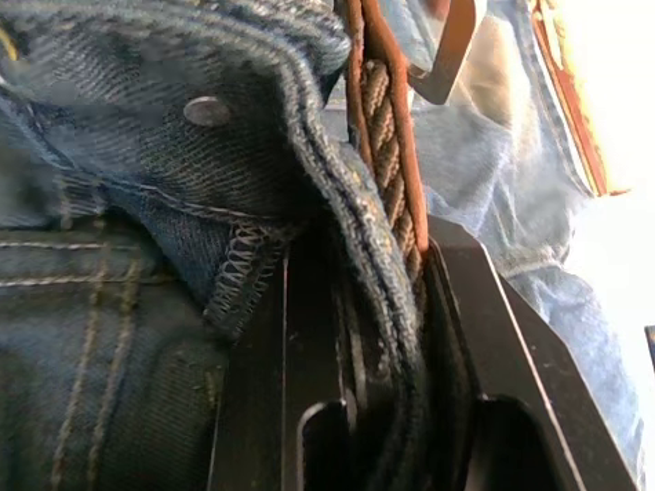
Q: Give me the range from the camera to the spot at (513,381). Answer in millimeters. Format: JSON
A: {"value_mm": 59}
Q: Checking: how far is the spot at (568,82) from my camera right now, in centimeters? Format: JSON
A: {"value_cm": 48.0}
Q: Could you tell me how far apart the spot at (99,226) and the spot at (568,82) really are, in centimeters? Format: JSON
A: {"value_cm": 47.7}
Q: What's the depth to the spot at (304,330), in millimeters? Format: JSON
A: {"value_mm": 63}
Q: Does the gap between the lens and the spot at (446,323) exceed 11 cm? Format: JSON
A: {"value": false}
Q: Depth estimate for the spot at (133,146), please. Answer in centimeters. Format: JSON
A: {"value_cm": 8.3}
